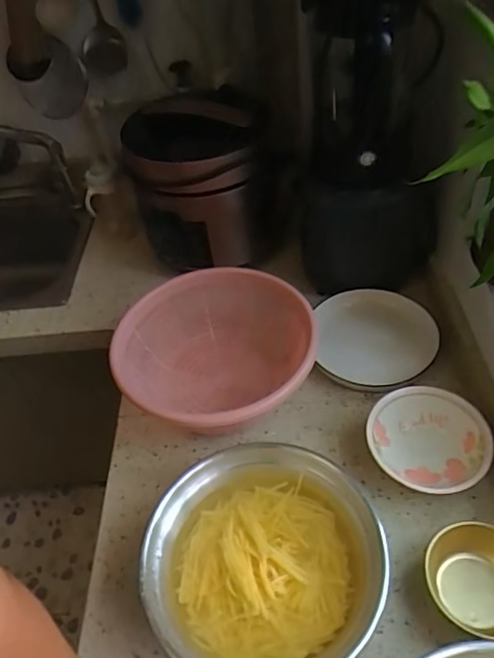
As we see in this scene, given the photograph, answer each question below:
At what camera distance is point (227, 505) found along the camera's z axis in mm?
638

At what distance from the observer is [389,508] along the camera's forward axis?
65.6 cm

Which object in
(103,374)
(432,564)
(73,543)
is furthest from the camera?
(73,543)

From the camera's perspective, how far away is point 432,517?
2.115 feet

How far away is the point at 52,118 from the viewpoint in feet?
3.509

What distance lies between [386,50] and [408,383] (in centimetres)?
43.1

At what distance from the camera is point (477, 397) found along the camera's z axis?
726mm

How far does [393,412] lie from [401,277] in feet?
1.209

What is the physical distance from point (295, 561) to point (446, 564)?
6.88 inches

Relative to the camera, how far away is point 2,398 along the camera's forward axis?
1334 mm

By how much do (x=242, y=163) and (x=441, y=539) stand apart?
604mm

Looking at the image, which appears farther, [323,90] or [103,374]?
[103,374]

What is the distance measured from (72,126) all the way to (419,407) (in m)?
0.892

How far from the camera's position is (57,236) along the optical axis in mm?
1266

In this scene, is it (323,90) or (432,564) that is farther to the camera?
(323,90)

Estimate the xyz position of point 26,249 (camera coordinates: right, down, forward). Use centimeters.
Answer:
(-55.3, -20.1, 130.5)

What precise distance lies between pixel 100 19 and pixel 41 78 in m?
0.155

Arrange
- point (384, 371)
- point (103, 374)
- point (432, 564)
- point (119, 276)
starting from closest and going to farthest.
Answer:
1. point (432, 564)
2. point (384, 371)
3. point (119, 276)
4. point (103, 374)

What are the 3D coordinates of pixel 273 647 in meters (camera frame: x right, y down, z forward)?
(0.027, 0.324, 0.528)

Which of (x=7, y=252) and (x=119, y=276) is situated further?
(x=7, y=252)

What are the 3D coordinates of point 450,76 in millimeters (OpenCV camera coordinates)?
(300, -371, 764)

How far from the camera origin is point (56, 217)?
1.231 m

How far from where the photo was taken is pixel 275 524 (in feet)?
2.026
